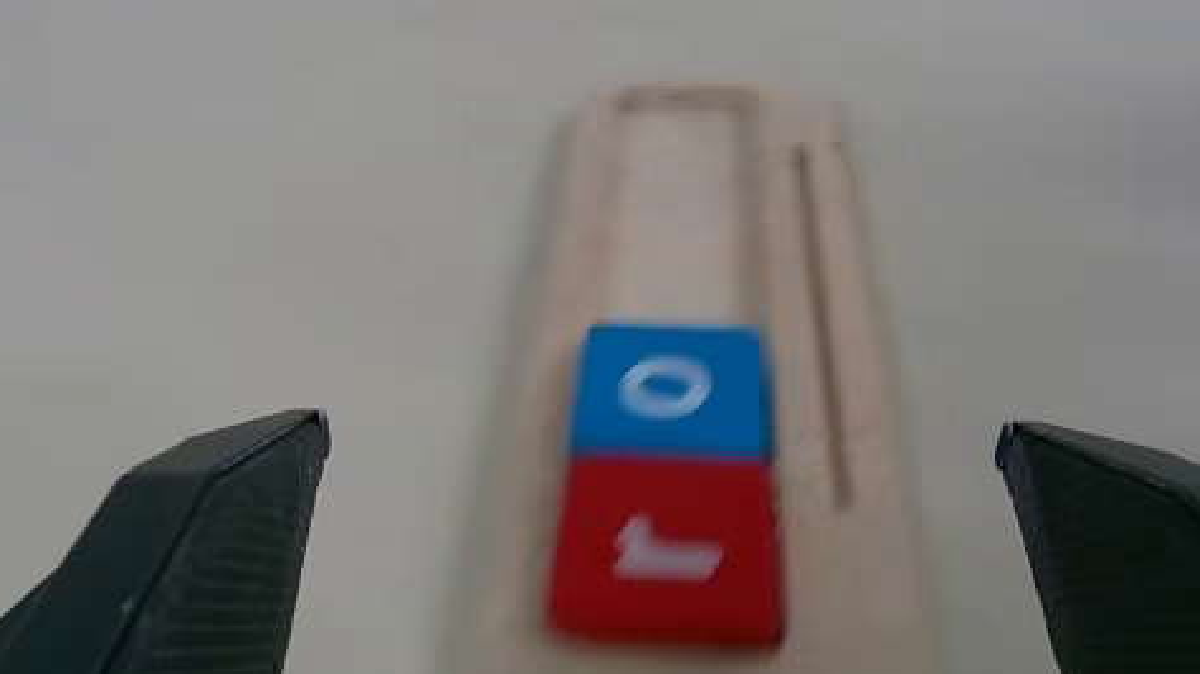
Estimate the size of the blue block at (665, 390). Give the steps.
True span ≈ 3.3 cm
Opposite edges: (579, 388), (766, 393)
Span in the image = √((766 - 579)² + (393 - 388)²) = 187 px
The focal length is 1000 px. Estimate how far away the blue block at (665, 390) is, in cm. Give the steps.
Distance from the camera = focal length × true span / span in the image = 1000 × 3.3 / 187 = 17.6 cm
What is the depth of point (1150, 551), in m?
0.076
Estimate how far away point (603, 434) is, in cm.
17.0
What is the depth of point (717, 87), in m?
0.284
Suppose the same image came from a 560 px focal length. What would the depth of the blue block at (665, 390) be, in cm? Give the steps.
Distance from the camera = focal length × true span / span in the image = 560 × 3.3 / 187 = 9.9 cm
